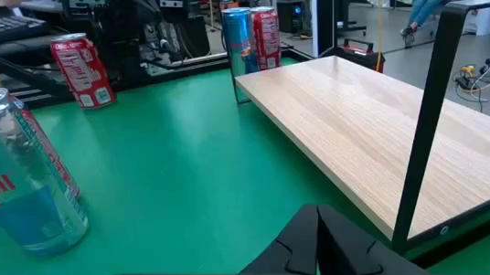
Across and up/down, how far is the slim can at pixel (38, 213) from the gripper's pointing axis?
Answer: 218 millimetres to the left; 66 millimetres down.
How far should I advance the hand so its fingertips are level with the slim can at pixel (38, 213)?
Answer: Approx. 117 millimetres.
